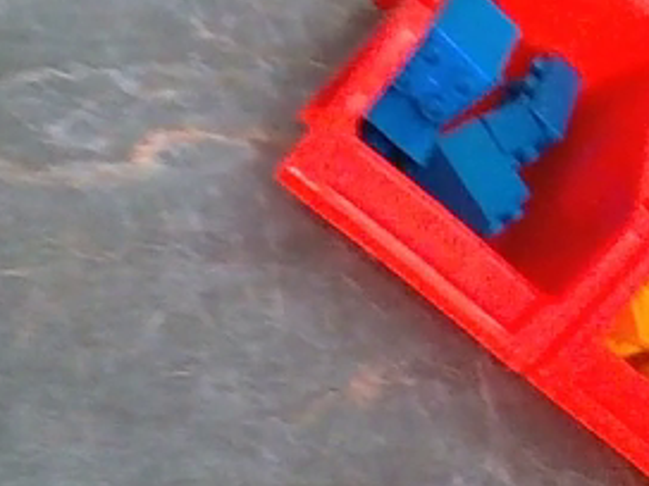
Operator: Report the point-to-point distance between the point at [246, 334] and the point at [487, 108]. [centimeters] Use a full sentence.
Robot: Measured in 3D, the distance from the point at [246, 334] to the point at [487, 108] is 17.9 centimeters.
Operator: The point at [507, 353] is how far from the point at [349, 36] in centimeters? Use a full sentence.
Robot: The segment joining the point at [349, 36] and the point at [507, 353] has a length of 16.2 centimeters.
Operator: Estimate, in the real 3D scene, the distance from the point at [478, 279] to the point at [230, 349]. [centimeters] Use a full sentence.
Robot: The real-world distance between the point at [478, 279] and the point at [230, 349] is approximately 9.4 centimeters.
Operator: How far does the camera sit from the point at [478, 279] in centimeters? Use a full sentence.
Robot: The range from the camera to the point at [478, 279] is 34.1 centimeters.
